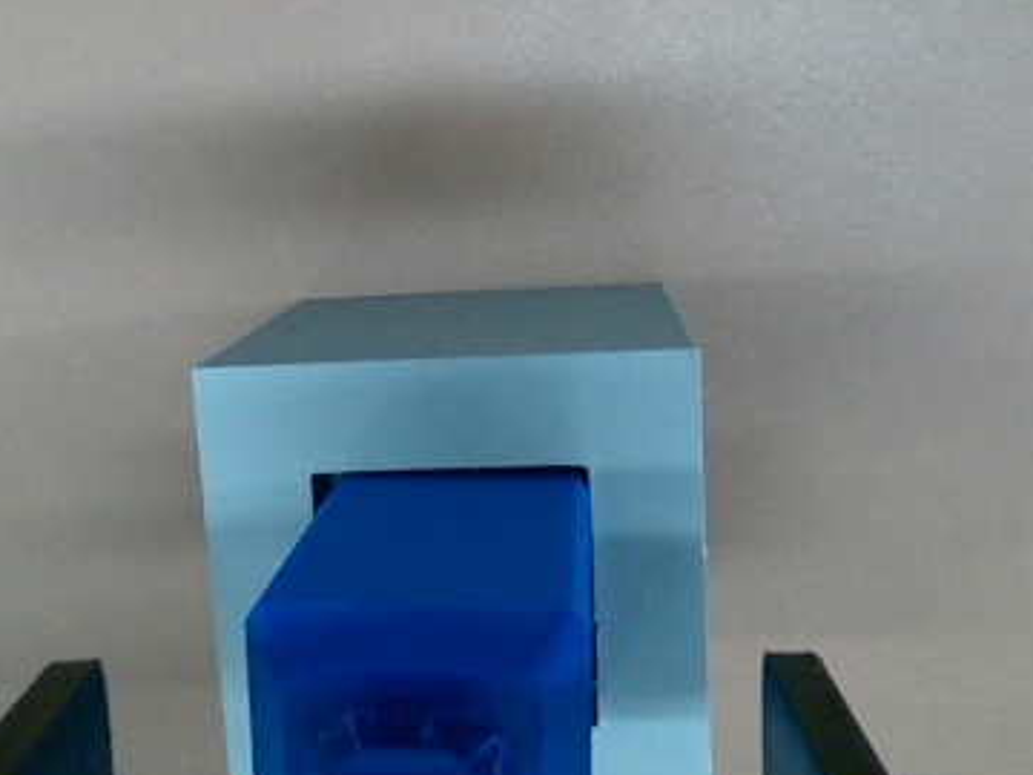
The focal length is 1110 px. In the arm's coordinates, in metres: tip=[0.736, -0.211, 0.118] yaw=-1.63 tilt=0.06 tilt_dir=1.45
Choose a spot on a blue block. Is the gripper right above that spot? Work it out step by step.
Blue block: at (423, 627)
Going straight down, the gripper lands at: (445, 648)
Offset right in the image ≈ -0.001 m
Offset up in the image ≈ 0.007 m
Image right, in the arm's axes = (cos(yaw), sin(yaw)) = (cos(-1.63), sin(-1.63)) = (-0.059, -0.998)
Image up, in the arm's axes = (-sin(yaw), cos(yaw)) = (0.998, -0.059)
Move = offset right * image right + offset up * image up = -0.001 * (-0.059, -0.998) + 0.007 * (0.998, -0.059) = (0.007, 0.001) m
Goal = tip + move = (0.736, -0.211) + (0.007, 0.001) = (0.743, -0.210) m
Distance to move = sqrt(0.007^2 + 0.001^2) = 0.007 m
Lined up (within 0.02 m)? 0.007 < 0.02, so yes
